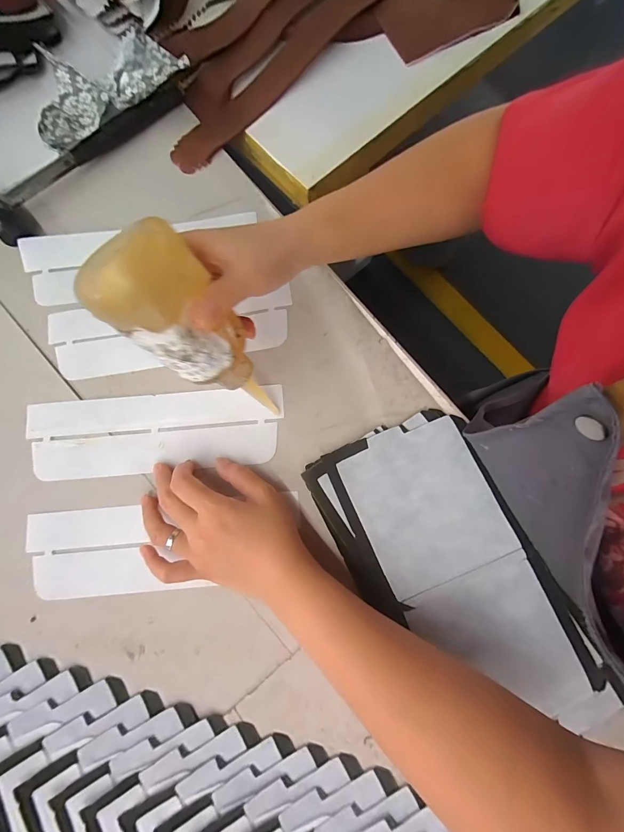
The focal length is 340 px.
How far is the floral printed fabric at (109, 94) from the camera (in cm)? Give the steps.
Edges: (52, 149), (185, 58)
Real span: about 15.6 cm
Span in pixels = sqrt((185 - 52)^2 + (149 - 58)^2) = 161 px
Depth = focal length * real span / span in pixels = 340 * 15.6 / 161 = 32.9 cm
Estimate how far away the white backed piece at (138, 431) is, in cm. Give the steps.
Edges: (27, 439), (279, 418)
Real span: about 22.5 cm
Span in pixels = sqrt((279 - 27)^2 + (439 - 418)^2) = 253 px
Depth = focal length * real span / span in pixels = 340 * 22.5 / 253 = 30.2 cm
